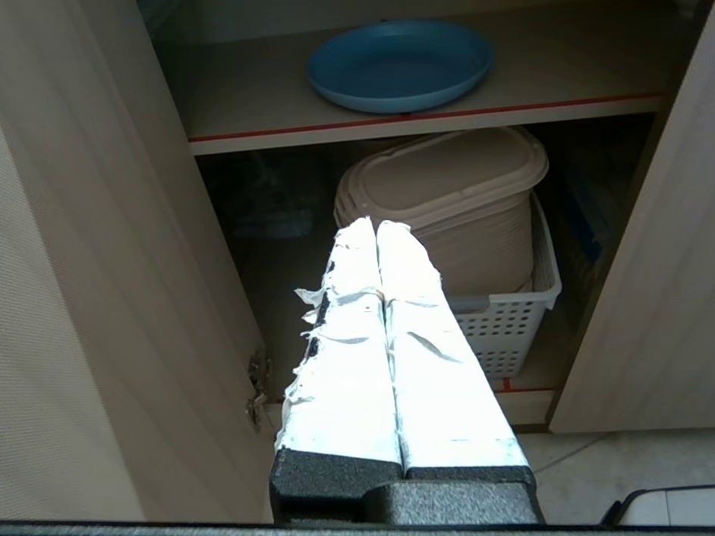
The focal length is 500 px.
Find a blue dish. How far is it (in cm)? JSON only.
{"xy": [392, 67], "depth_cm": 56.4}
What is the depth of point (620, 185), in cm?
67.7
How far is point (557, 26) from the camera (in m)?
0.584
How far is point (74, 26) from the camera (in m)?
0.317
